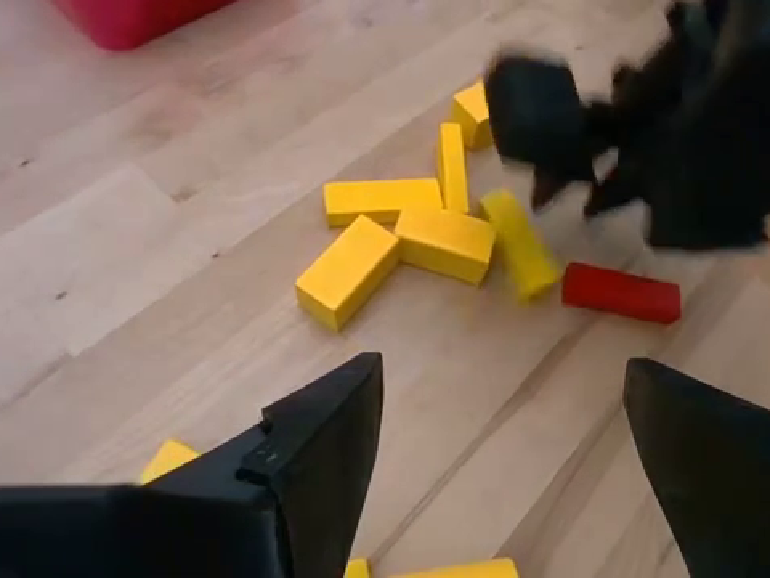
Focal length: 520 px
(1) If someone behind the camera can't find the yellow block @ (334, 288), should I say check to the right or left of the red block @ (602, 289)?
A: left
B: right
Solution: A
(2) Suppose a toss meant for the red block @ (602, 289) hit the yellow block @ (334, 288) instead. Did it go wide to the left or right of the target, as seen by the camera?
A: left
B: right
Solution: A
